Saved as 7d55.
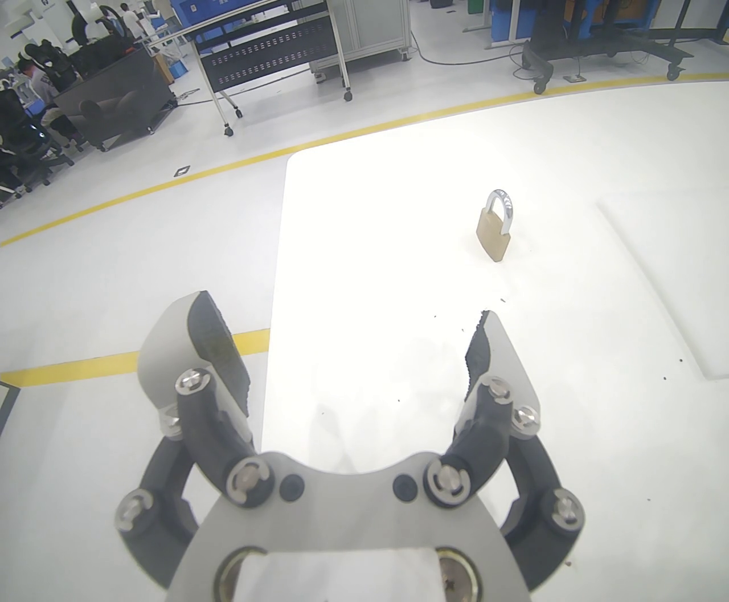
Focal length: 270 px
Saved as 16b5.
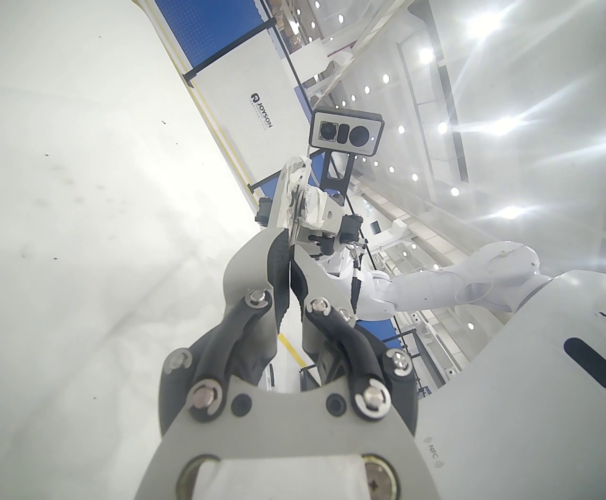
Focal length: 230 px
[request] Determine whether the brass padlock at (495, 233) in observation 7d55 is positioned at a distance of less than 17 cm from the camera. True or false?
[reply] False.
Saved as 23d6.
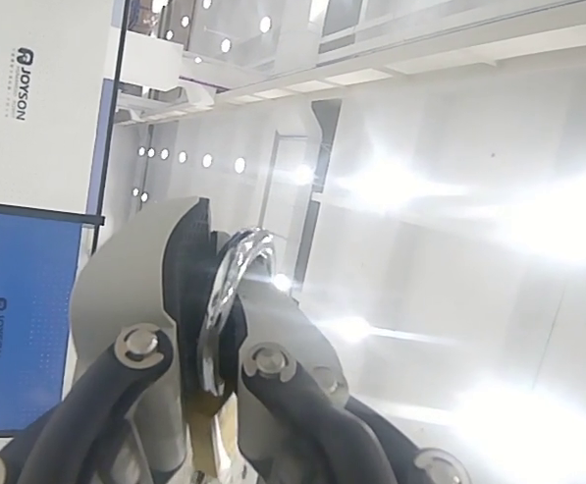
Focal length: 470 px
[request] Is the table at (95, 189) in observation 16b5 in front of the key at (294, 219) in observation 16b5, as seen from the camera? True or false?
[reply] False.
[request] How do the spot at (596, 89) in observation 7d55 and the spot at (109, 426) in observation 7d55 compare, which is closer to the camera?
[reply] The spot at (109, 426) in observation 7d55.
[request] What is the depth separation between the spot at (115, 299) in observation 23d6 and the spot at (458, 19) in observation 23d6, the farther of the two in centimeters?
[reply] 437.8 cm.
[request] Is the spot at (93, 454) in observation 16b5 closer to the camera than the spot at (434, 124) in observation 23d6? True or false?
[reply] True.
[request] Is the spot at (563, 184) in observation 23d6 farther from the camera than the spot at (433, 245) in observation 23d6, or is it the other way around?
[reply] The spot at (433, 245) in observation 23d6.
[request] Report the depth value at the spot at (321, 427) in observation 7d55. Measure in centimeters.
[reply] 22.4 cm.
